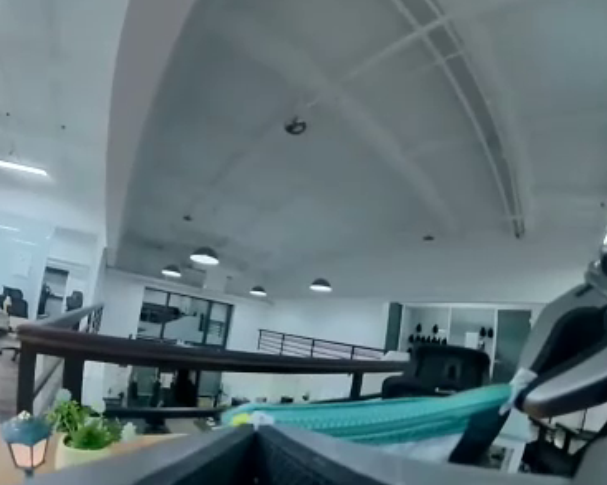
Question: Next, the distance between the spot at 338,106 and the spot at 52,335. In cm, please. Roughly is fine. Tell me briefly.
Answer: distance from the spot at 338,106 to the spot at 52,335 is roughly 309 centimetres

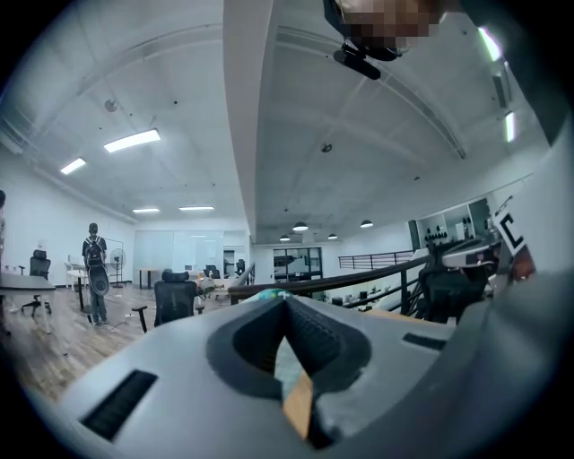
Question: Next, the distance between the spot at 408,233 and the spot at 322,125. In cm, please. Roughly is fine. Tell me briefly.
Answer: distance from the spot at 408,233 to the spot at 322,125 is roughly 565 centimetres

